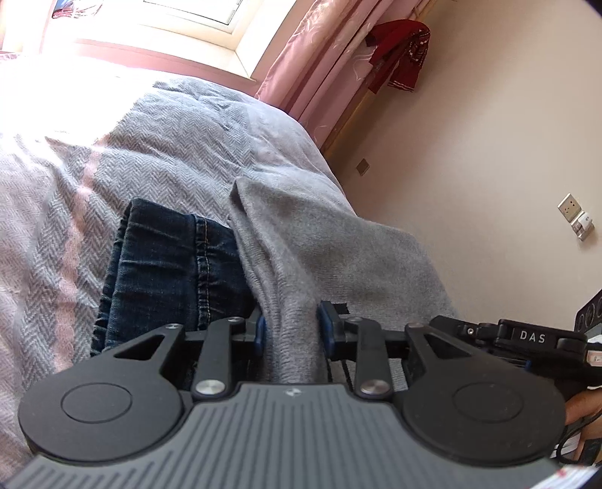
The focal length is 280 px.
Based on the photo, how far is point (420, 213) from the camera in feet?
4.38

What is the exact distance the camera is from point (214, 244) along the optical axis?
169 mm

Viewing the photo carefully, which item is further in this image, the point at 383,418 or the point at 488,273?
the point at 488,273

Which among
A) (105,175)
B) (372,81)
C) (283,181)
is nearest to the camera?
(105,175)

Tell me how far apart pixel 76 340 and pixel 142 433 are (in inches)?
10.26

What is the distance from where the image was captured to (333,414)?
5.1 centimetres

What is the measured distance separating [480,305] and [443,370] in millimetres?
1252

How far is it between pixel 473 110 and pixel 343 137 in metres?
0.84

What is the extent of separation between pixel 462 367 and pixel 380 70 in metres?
1.57

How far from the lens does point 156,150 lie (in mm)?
446

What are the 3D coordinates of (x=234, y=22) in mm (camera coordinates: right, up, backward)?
(-431, 1607, -1594)

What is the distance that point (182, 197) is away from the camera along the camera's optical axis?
40.3 centimetres

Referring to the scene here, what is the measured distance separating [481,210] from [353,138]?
3.282 feet

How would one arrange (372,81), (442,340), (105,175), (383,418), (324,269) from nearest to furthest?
1. (383,418)
2. (442,340)
3. (324,269)
4. (105,175)
5. (372,81)

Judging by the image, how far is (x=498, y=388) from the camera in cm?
4.9

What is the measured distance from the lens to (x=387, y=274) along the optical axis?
214 millimetres

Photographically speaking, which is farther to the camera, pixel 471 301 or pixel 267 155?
pixel 471 301

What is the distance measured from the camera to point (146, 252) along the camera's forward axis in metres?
0.14

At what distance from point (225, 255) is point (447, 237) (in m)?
1.28

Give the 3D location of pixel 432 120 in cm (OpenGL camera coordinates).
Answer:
(73.8, 62.2, -126.4)

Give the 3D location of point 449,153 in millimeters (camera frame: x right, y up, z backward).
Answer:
(772, 421, -1189)

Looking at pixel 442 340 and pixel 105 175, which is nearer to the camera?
pixel 442 340

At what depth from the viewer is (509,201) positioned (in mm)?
923
